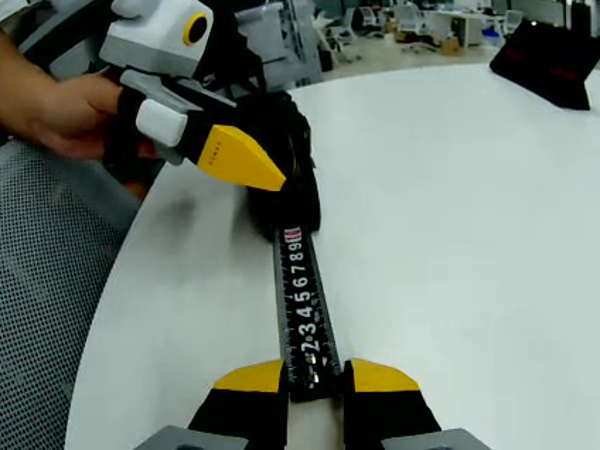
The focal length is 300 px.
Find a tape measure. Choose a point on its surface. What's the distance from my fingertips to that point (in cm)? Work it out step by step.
Where the fingertips would meet: at (325, 347), depth ≈ 12.5 cm
Tape measure: at (307, 338), depth ≈ 12.0 cm
Forward = object depth − fingertip depth = 12.0 − 12.5 = -0.5 cm
Right of the fingertips ≈ -0.8 cm
Down from the fingertips ≈ -0.7 cm
Distance = √(forward² + right² + down²) = √((-0.5)² + (-0.8)² + (-0.7)²) = 1.2 cm
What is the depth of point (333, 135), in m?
0.324
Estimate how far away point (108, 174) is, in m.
0.277
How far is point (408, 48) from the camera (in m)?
3.995
